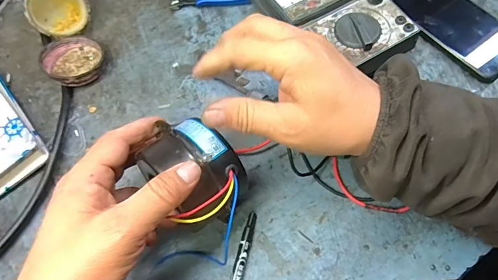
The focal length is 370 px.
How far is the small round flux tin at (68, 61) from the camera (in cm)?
42.0
